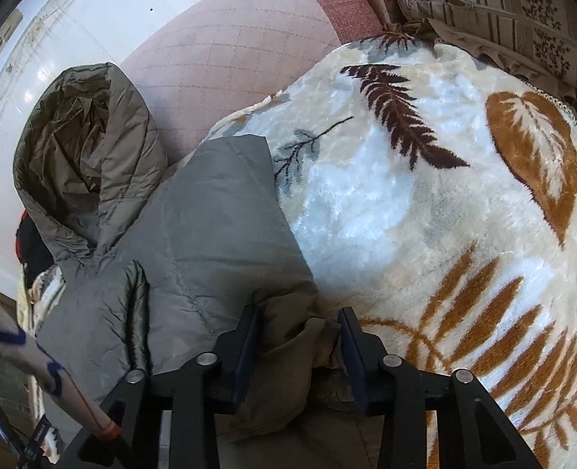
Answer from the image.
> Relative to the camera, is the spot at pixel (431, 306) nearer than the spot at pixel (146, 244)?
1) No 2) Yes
2)
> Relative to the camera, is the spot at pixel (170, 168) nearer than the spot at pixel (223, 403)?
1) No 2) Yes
1)
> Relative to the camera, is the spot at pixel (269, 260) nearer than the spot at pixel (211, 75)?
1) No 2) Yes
2)
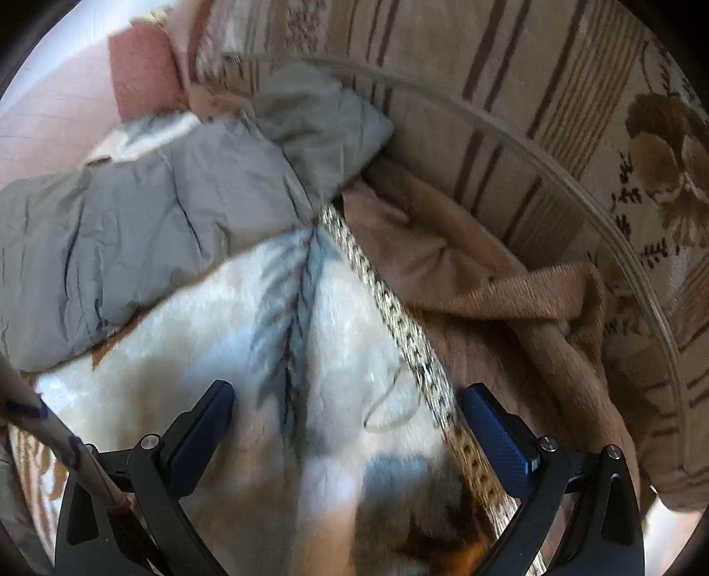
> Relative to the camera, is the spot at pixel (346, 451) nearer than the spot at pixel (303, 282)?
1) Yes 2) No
1)
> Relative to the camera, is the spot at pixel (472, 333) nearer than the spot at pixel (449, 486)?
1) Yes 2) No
2)
